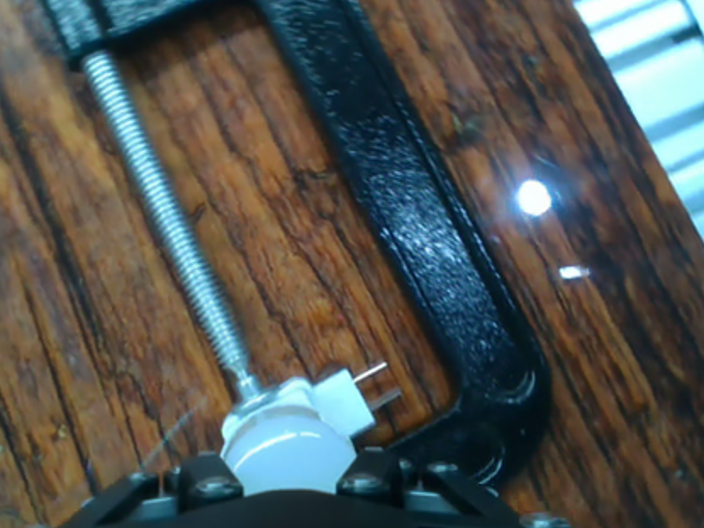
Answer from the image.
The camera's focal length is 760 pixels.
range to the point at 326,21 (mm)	359
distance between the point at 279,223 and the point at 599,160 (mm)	157
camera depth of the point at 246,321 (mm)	359
